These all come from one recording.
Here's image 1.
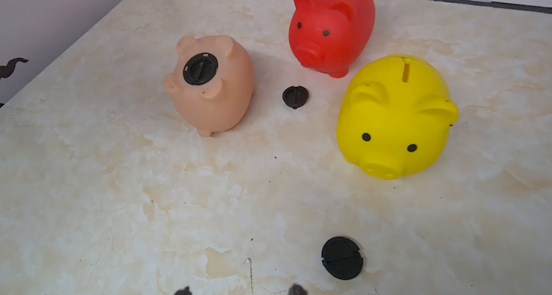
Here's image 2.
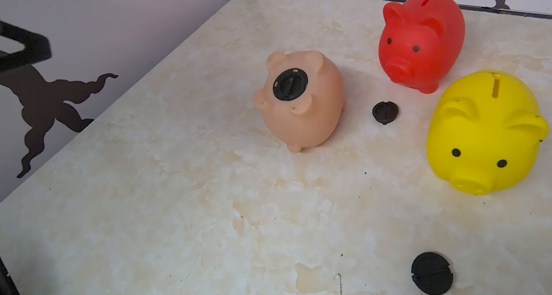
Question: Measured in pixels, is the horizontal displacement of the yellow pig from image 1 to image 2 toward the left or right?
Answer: right

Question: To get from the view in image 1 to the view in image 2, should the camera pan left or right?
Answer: left

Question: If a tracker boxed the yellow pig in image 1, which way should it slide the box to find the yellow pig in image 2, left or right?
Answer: right

